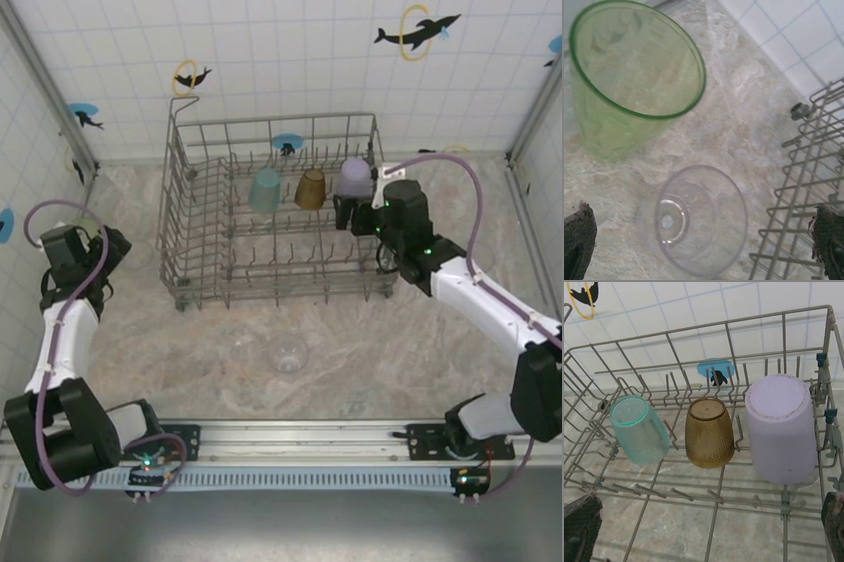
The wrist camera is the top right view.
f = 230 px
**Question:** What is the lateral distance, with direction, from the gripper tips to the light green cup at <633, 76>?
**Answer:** 6.2 cm left

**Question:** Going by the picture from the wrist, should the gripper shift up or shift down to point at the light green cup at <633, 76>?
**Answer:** up

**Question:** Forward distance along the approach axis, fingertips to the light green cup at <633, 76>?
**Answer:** 13.3 cm

